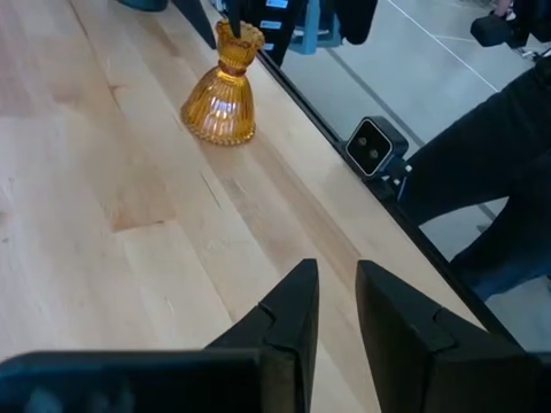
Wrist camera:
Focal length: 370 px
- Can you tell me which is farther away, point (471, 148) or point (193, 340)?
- point (471, 148)
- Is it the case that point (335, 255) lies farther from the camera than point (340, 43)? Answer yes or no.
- no
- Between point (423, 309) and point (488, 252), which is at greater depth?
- point (488, 252)
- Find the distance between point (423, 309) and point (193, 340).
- roughly 18.1 centimetres
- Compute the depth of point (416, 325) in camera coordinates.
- roughly 6.4 centimetres
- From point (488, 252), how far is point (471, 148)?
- roughly 20.3 centimetres
